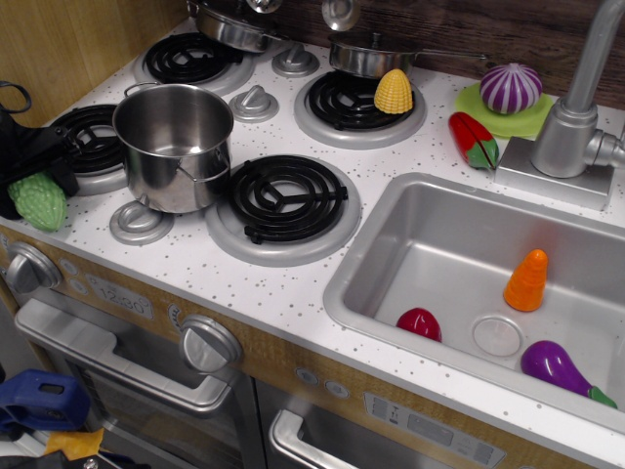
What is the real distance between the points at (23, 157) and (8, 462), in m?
0.275
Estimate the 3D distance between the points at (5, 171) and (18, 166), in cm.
2.1
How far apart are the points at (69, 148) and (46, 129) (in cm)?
2.2
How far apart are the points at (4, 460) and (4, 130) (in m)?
0.272
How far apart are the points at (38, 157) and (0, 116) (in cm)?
6.0
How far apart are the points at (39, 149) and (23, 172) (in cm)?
3.2
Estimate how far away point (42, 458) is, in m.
0.217
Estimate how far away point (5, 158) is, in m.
0.456
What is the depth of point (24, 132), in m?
0.475
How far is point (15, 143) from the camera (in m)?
0.458
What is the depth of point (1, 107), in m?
0.462
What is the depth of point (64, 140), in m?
0.478
